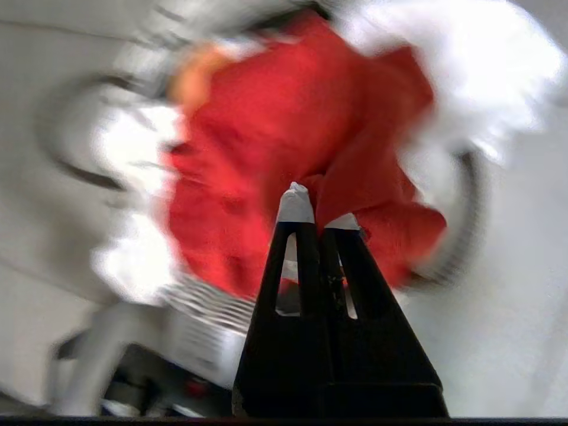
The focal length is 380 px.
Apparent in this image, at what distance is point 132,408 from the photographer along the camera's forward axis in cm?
57.8

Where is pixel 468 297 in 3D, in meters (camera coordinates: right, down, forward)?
(0.297, 0.135, 0.614)

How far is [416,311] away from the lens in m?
0.643

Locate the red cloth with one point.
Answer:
(255, 136)

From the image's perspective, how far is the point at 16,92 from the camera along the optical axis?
880 mm

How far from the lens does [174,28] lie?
0.367 metres

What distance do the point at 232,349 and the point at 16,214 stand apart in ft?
2.624

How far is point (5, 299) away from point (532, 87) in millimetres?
1273

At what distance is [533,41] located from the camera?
26.2 cm

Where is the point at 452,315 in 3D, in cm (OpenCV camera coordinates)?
(27.6, 16.8, 62.7)

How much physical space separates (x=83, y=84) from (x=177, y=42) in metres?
0.542

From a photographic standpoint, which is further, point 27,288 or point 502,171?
point 27,288

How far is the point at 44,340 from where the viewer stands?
1.019 m

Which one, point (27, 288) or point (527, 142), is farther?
point (27, 288)

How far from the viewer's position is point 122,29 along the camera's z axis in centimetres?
75.0

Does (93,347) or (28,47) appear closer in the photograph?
(93,347)

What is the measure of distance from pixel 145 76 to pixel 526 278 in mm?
599

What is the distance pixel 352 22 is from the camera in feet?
0.903
